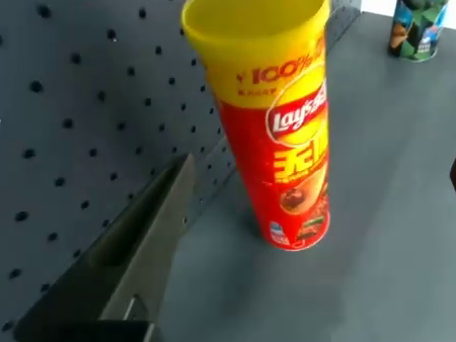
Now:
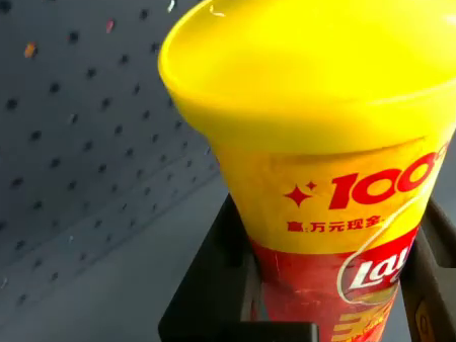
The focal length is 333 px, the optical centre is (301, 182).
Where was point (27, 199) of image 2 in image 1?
[64, 252]
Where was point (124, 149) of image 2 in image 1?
[145, 171]
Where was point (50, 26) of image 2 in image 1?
[43, 55]
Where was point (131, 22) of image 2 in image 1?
[126, 29]
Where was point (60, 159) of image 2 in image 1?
[86, 200]
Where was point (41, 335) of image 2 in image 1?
out of view
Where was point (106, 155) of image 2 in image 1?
[130, 182]
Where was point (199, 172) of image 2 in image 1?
[218, 174]
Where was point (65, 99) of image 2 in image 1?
[77, 134]
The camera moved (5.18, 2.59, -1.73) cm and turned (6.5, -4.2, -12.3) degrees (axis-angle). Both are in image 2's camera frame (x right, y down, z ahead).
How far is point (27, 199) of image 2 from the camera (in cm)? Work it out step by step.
In image 1: (64, 252)
Lens distortion: small
Corrected for the turn = (64, 252) rotated by (-6.5, 4.2, 12.3) degrees = (81, 239)
Disparity in x = 81 - 27 = 54 px
Pixels from centre = 81 - 301 = -220 px
Depth = (focal length * move right - pixels from centre * move ahead) / disparity = (333 * 5.18 - (-220) * (-1.73)) / 54 = (1724.94 - 380.6) / 54 = 1344.34 / 54 = 24.9 cm
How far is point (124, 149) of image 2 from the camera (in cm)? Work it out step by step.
In image 1: (145, 171)
Lens distortion: small
Corrected for the turn = (145, 171) rotated by (-6.5, 4.2, 12.3) degrees = (176, 179)
Disparity in x = 176 - 124 = 52 px
Pixels from centre = 176 - 301 = -125 px
Depth = (focal length * move right - pixels from centre * move ahead) / disparity = (333 * 5.18 - (-125) * (-1.73)) / 52 = (1724.94 - 216.25) / 52 = 1508.69 / 52 = 29.0 cm
